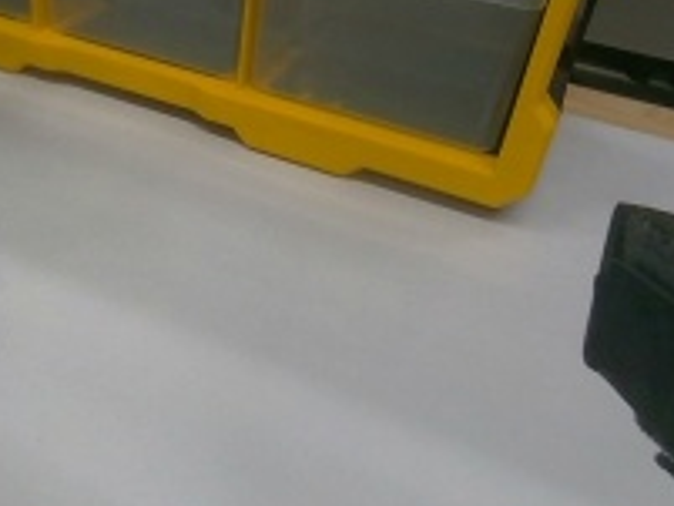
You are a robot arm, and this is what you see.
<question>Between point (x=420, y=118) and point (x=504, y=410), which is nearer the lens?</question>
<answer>point (x=504, y=410)</answer>
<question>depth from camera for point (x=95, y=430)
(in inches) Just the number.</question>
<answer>8.2</answer>
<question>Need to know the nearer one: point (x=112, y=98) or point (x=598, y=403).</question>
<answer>point (x=598, y=403)</answer>
